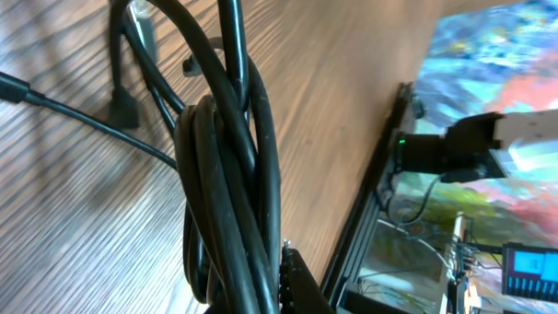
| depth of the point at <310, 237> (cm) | 36 |
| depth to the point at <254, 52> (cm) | 26 |
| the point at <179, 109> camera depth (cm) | 19 |
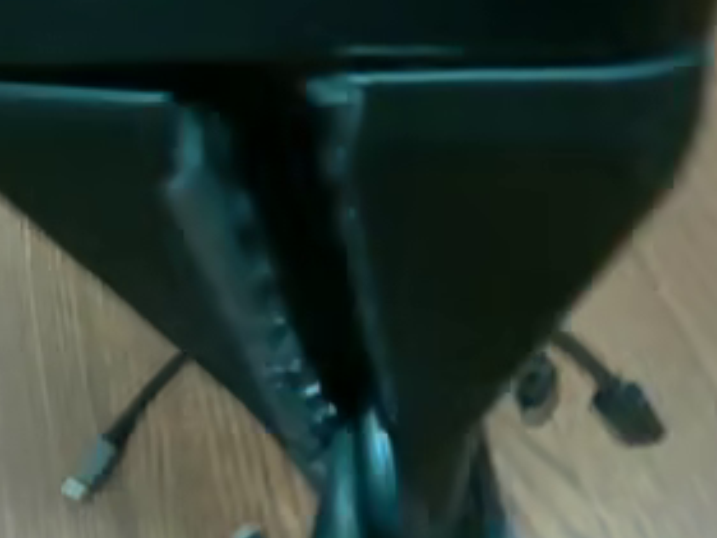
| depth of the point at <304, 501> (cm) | 35 |
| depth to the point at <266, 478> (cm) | 36 |
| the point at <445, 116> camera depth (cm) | 5 |
